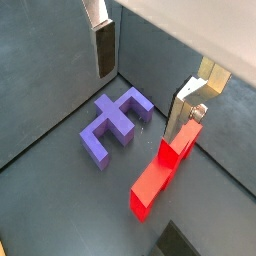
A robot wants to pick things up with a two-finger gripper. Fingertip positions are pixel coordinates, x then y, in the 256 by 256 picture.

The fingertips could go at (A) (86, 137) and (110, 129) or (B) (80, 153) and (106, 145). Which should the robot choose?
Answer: B

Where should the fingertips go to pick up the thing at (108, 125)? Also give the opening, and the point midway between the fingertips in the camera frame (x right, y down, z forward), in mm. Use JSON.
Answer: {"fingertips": [[75, 139], [106, 139]], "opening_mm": 66, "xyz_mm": [-73, 17, 337]}

